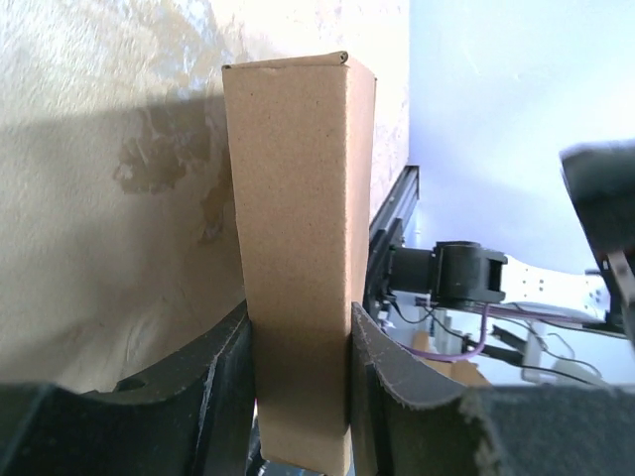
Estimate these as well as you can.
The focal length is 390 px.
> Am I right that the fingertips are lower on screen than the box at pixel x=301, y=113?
Yes.
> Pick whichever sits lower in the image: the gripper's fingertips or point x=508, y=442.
Point x=508, y=442 is lower in the image.
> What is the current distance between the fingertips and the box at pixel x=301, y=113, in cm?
The box at pixel x=301, y=113 lies roughly 8cm from the fingertips.
